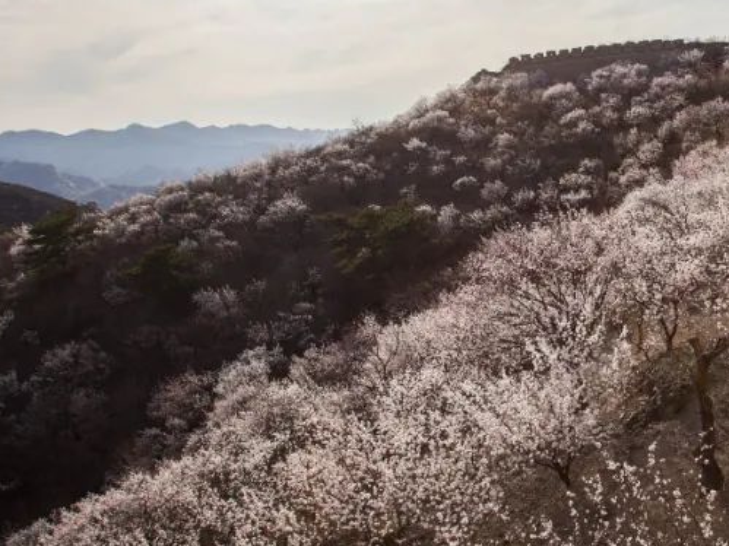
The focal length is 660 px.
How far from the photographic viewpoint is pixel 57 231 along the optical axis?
37.9 m

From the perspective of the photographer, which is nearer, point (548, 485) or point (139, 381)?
point (548, 485)

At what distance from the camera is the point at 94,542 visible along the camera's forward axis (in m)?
17.5

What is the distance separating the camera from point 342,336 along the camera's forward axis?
2713 cm

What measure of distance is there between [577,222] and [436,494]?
1604 cm

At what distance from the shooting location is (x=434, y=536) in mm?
10275

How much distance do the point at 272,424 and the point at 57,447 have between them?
12.0 m

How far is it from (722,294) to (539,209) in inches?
769

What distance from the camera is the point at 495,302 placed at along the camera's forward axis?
1844 centimetres

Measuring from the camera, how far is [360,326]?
27118 mm

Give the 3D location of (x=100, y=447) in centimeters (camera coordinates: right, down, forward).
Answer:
(-946, 644, 2764)

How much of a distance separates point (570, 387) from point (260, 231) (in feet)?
93.8

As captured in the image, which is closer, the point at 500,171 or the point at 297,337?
the point at 297,337

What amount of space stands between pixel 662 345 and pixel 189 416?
1855 centimetres

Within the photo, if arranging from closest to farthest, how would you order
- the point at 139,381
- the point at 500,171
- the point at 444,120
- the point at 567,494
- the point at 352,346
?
the point at 567,494, the point at 352,346, the point at 139,381, the point at 500,171, the point at 444,120

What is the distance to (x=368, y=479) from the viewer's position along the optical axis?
10.8 metres

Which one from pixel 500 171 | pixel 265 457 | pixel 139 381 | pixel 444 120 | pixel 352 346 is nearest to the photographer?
pixel 265 457

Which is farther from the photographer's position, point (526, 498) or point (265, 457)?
point (265, 457)

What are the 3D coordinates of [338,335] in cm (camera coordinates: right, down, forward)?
(-79, 247, 2776)

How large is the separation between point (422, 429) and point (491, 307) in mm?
7120

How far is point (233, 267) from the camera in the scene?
3530cm

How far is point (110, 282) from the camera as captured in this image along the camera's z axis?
36112mm

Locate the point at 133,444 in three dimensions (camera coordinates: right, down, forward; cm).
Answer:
(-787, 606, 2620)
